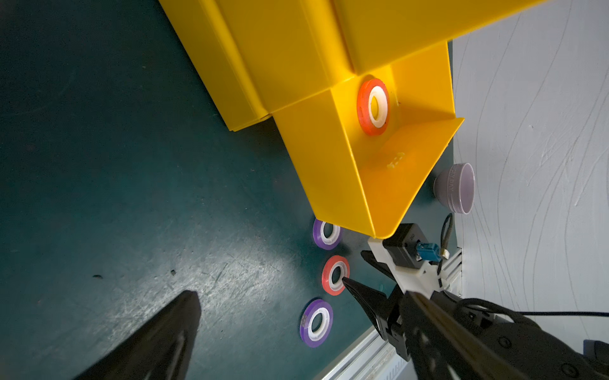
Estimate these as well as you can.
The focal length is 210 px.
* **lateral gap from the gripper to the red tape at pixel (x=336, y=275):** Right by 5 cm.
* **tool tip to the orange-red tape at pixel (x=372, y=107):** 21 cm.
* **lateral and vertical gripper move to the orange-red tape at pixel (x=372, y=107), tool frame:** Right by 8 cm / up by 5 cm.
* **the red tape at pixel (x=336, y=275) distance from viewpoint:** 31 cm.
